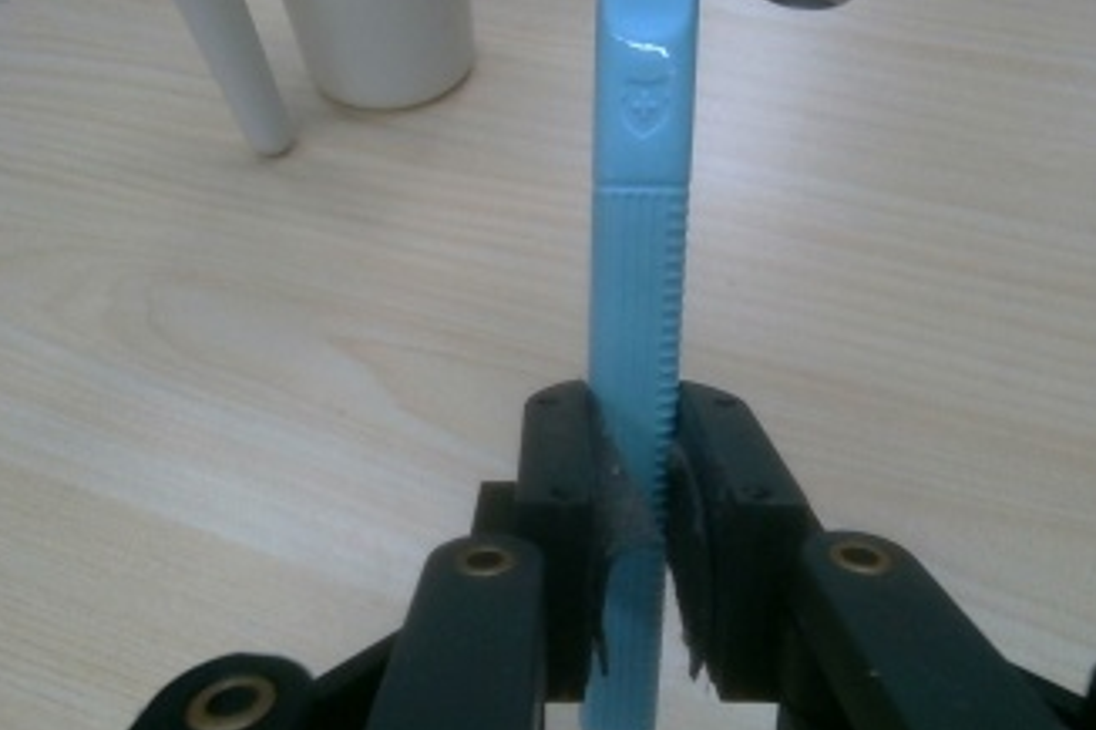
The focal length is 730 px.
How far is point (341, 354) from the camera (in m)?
0.226
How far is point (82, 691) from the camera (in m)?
0.173
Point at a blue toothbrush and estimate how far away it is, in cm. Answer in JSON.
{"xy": [623, 301], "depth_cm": 7.9}
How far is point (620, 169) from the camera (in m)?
0.075
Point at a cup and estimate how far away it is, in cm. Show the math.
Pixel: (384, 38)
Opposite edges: (300, 48), (472, 48)
Apparent span = 472 - 300 = 172 px
Real span ≈ 6.5 cm
Distance = focal length · real span / apparent span = 730 · 6.5 / 172 = 27.6 cm
